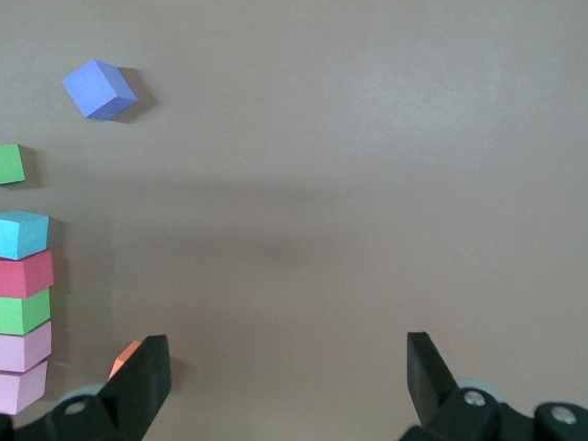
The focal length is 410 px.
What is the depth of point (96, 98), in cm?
57.3
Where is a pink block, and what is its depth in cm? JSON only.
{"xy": [24, 278], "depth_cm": 62.3}
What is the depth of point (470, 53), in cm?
58.5
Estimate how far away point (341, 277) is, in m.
0.65
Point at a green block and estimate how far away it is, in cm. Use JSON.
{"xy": [10, 315], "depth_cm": 63.2}
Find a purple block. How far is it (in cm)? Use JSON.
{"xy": [100, 92], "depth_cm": 57.2}
